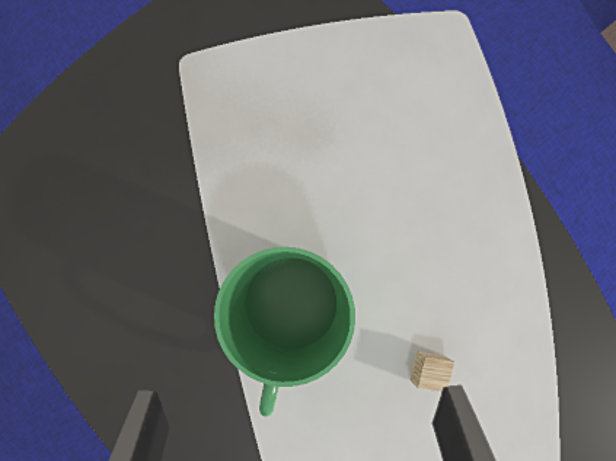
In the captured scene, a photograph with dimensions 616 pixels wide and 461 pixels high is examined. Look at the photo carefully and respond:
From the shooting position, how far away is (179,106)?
0.369 m

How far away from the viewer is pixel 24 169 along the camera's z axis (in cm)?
36.3

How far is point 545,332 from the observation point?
0.349 m

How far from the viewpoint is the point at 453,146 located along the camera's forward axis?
1.201ft

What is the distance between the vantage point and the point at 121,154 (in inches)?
14.33

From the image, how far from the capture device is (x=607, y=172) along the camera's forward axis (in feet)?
3.998

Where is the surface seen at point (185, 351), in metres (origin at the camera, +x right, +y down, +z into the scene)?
(-0.109, 0.107, 0.346)

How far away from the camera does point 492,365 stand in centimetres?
34.6

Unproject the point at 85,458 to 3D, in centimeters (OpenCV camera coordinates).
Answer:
(-76.1, 76.3, 110.7)

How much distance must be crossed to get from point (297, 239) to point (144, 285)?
0.475ft

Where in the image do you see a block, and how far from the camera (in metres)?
(431, 371), 0.319 metres

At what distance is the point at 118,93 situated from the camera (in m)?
0.370

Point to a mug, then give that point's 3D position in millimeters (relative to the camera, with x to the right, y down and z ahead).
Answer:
(284, 319), at (-20, 75, 345)
